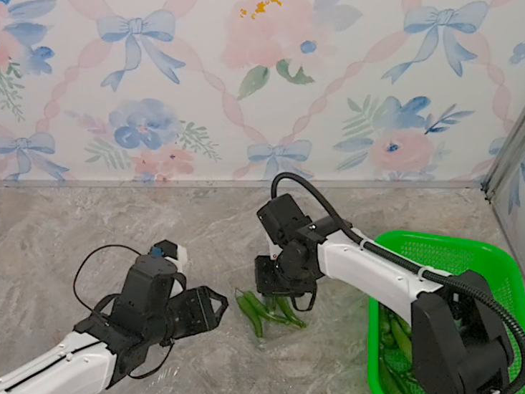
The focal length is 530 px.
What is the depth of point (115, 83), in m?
1.069
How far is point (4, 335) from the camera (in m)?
0.988
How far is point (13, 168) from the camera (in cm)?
123.5
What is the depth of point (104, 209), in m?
1.189
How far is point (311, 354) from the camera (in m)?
0.967
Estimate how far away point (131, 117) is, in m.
1.133
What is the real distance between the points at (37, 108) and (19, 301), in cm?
39.9
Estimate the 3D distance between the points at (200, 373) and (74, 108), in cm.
59.8
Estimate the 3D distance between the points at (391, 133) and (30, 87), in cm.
76.2
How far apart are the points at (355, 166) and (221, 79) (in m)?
0.391
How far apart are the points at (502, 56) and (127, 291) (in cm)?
85.6
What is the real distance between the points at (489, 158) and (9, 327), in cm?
109.2
